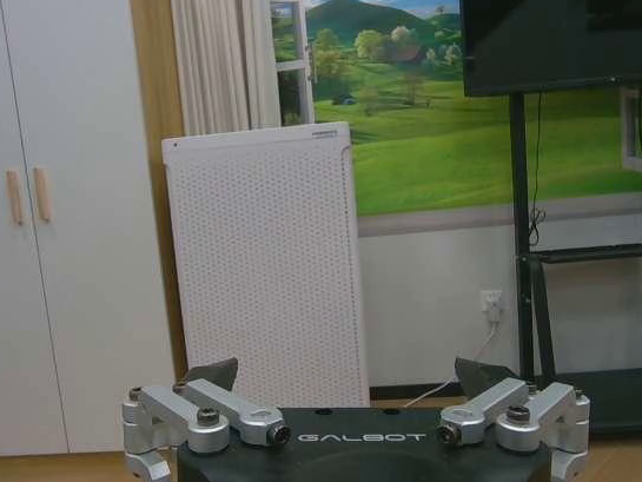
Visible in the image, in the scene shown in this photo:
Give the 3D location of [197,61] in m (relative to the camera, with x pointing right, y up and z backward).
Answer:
(-0.446, 0.645, -1.699)

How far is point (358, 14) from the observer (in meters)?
1.789

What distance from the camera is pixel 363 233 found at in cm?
180.8

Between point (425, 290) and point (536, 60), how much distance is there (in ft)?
2.935

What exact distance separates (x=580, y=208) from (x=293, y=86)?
3.930ft

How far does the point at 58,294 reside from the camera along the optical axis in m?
1.451

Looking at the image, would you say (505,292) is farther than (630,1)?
Yes

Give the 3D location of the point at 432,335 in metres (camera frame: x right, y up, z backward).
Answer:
(0.453, -0.383, -1.856)

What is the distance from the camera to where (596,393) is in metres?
1.589

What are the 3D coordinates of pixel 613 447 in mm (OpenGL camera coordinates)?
(909, -642, -1396)

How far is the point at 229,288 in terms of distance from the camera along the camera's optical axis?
1.380 metres

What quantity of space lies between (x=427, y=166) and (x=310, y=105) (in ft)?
1.678

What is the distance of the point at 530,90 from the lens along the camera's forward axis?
1.528 meters

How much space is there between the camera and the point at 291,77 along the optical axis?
1823 millimetres

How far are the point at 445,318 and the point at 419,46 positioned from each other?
105.8 cm

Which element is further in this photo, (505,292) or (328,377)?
(505,292)

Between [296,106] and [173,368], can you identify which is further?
[296,106]

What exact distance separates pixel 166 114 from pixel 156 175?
25.5cm

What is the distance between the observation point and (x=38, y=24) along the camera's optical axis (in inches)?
55.20

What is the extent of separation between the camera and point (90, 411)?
1.466 metres

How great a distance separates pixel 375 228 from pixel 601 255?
0.786 m
